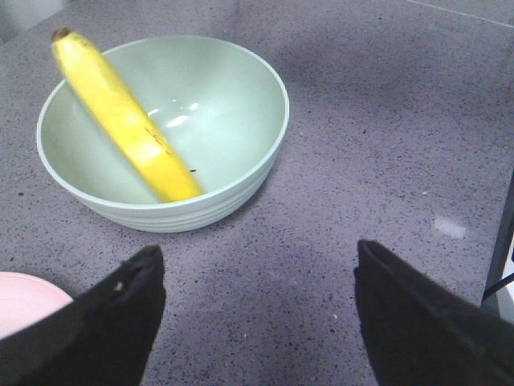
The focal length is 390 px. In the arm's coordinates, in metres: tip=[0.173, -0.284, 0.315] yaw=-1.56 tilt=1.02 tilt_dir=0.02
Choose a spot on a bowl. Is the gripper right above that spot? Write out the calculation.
Bowl: pixel (217, 104)
Where the gripper would land: below the image
Error right in the image: about -0.037 m
Error up in the image: about 0.263 m
Image right, in the arm's axes = (cos(yaw), sin(yaw)) = (cos(-1.56), sin(-1.56)) = (0.011, -1.000)
Image up, in the arm's axes = (-sin(yaw), cos(yaw)) = (1.000, 0.011)
Move = error right * image right + error up * image up = -0.037 * (0.011, -1.000) + 0.263 * (1.000, 0.011) = (0.263, 0.040) m
New position = tip + move = (0.173, -0.284) + (0.263, 0.040) = (0.436, -0.244) m
Distance to move = sqrt(0.263^2 + 0.040^2) = 0.266 m
Lined up (within 0.02 m)? 0.266 >= 0.02, so no
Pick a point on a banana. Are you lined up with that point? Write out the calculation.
Banana: pixel (121, 113)
Where the gripper would land: below the image
Error right in the image: about -0.101 m
Error up in the image: about 0.179 m
Image right, in the arm's axes = (cos(yaw), sin(yaw)) = (cos(-1.56), sin(-1.56)) = (0.011, -1.000)
Image up, in the arm's axes = (-sin(yaw), cos(yaw)) = (1.000, 0.011)
Move = error right * image right + error up * image up = -0.101 * (0.011, -1.000) + 0.179 * (1.000, 0.011) = (0.178, 0.103) m
New position = tip + move = (0.173, -0.284) + (0.178, 0.103) = (0.351, -0.181) m
Distance to move = sqrt(0.178^2 + 0.103^2) = 0.206 m
Lined up (within 0.02 m)? 0.206 >= 0.02, so no
